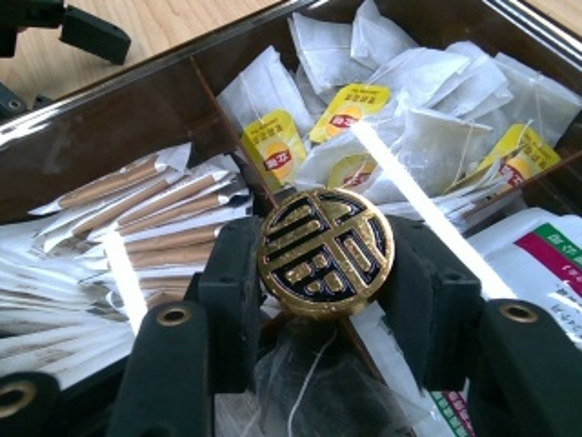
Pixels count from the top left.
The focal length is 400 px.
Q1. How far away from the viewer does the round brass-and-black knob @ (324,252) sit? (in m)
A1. 0.091 m

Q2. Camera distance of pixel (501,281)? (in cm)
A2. 12.0 cm

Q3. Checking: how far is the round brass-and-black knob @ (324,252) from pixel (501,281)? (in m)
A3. 0.063 m

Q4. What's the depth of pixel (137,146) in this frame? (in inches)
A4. 7.5 in

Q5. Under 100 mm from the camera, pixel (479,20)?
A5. No

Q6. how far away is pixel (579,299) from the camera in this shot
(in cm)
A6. 11.0 cm

